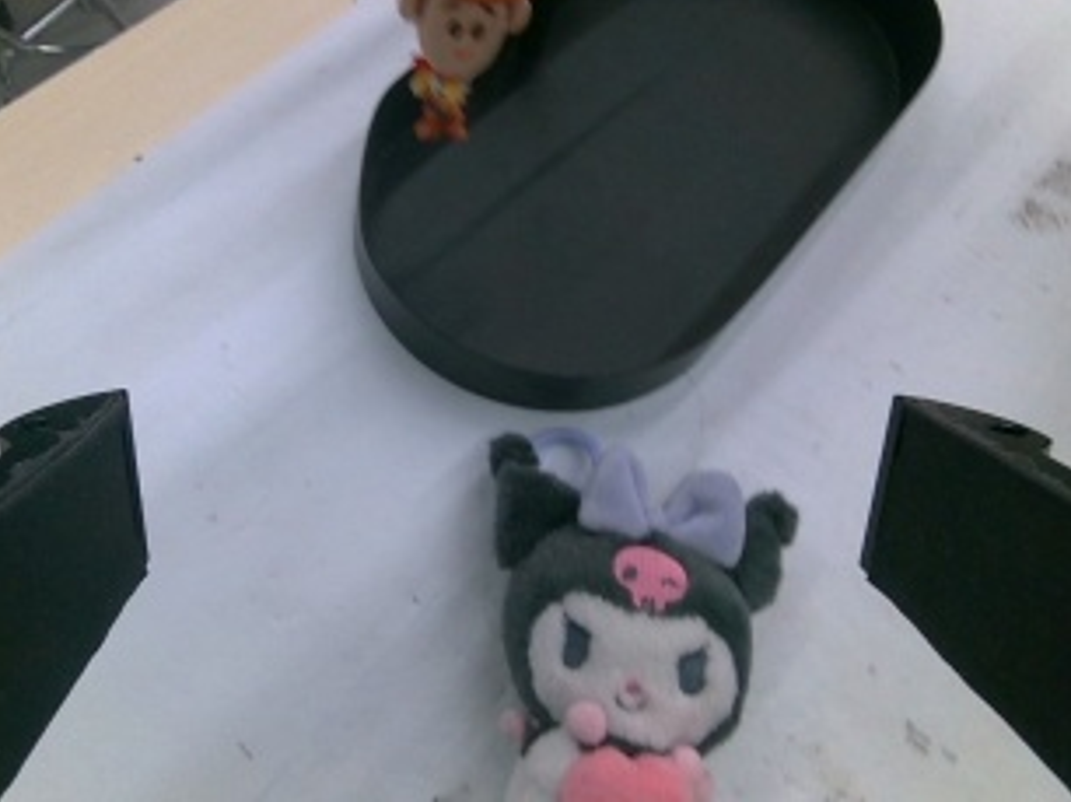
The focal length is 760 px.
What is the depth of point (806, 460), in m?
0.265
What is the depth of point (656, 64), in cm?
34.3
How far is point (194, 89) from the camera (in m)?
0.351
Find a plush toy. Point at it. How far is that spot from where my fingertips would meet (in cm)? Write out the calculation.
Where the fingertips would meet: pixel (492, 432), depth ≈ 11.4 cm
Plush toy: pixel (645, 579), depth ≈ 19.6 cm
Forward = object depth - fingertip depth = 19.6 - 11.4 = 8.2 cm
Right of the fingertips ≈ 4.7 cm
Down from the fingertips ≈ 4.3 cm
Straight-line distance = sqrt(forward^2 + right^2 + down^2) = sqrt(8.2^2 + 4.7^2 + 4.3^2) = 10.4 cm
